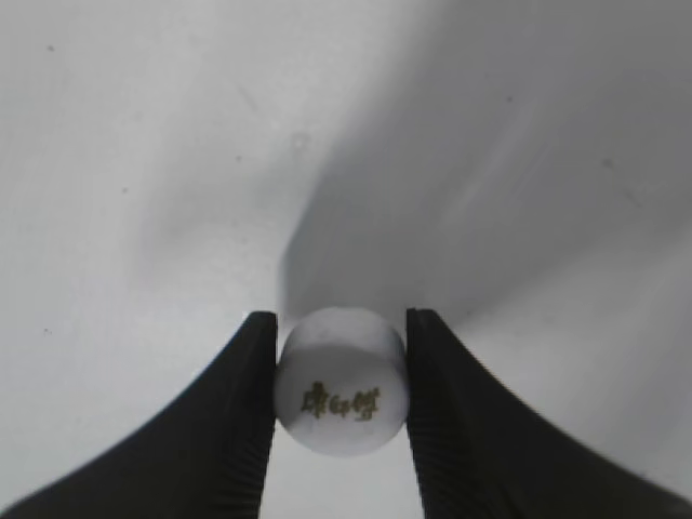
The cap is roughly 1.0 in across.
